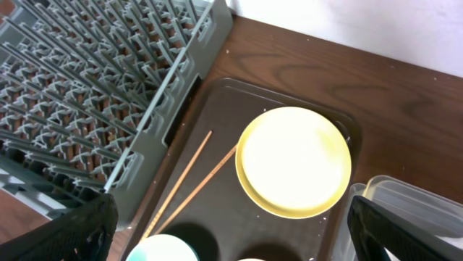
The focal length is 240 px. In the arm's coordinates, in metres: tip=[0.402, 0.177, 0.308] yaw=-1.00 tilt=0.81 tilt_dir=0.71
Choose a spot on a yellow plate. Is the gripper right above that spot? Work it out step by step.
Yellow plate: pixel (293, 156)
Where the gripper would land: (258, 220)
Offset right in the image ≈ 0.063 m
Offset up in the image ≈ 0.103 m
Image right, in the arm's axes = (cos(yaw), sin(yaw)) = (cos(-1.00), sin(-1.00)) = (0.540, -0.841)
Image up, in the arm's axes = (-sin(yaw), cos(yaw)) = (0.841, 0.540)
Move = offset right × image right + offset up × image up = 0.063 × (0.540, -0.841) + 0.103 × (0.841, 0.540) = (0.121, 0.003) m
Goal = tip + move = (0.402, 0.177) + (0.121, 0.003) = (0.523, 0.180) m
Distance to move = √(0.121² + 0.003²) = 0.121 m
Lined up (within 0.02 m)? 0.121 ≥ 0.02, so no
